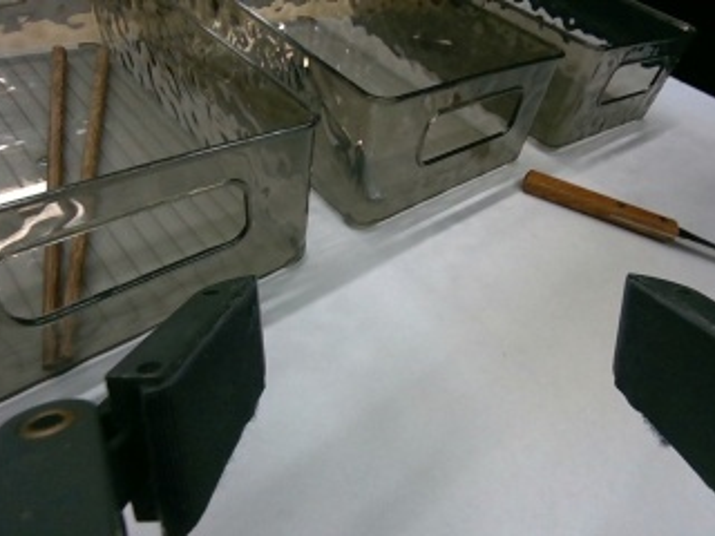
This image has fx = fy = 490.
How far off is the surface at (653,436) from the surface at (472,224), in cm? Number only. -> 14.1
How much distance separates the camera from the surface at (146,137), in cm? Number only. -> 29.2
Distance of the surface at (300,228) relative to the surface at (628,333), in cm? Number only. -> 15.9
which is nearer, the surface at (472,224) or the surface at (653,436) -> surface at (653,436)
